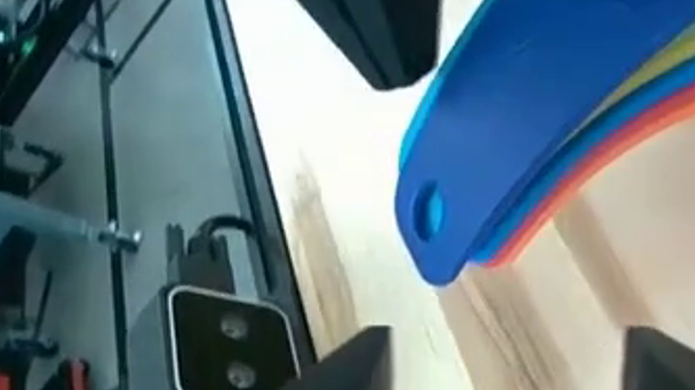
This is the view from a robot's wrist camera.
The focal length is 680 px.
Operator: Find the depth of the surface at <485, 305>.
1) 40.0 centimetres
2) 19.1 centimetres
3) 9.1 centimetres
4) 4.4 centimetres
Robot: 2
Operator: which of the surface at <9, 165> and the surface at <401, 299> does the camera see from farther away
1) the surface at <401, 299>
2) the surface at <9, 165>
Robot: 2
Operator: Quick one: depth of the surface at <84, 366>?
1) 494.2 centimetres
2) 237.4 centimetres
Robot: 2
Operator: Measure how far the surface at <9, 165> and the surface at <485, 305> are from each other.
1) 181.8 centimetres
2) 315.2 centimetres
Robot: 2
